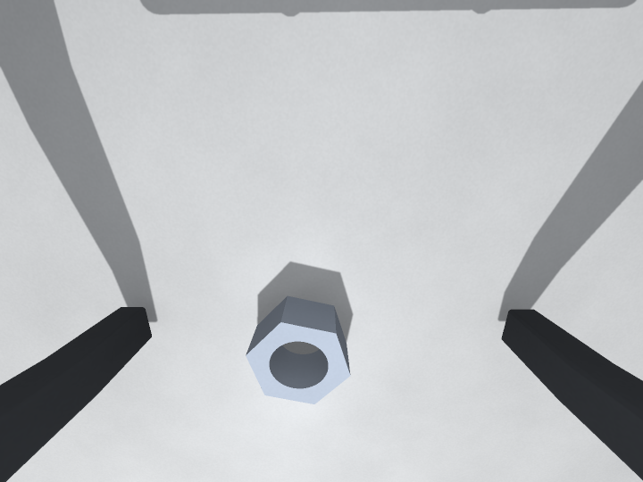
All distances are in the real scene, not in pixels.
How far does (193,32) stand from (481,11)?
0.07 m

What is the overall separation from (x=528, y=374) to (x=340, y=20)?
120 millimetres

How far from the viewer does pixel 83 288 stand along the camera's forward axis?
8.2cm

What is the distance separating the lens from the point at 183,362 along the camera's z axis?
3.58 inches

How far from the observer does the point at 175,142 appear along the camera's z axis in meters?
0.07

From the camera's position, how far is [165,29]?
6.1 centimetres

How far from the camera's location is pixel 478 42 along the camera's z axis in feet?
0.20

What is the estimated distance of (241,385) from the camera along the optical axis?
94 millimetres

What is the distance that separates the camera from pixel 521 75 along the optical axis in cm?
6.3

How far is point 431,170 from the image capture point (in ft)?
0.23

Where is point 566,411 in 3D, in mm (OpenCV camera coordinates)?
(89, 62, 97)

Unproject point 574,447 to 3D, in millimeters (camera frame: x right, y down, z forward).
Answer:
(97, 79, 103)

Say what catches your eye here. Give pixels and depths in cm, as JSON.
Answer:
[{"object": "nut", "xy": [294, 367], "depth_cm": 8.4}]
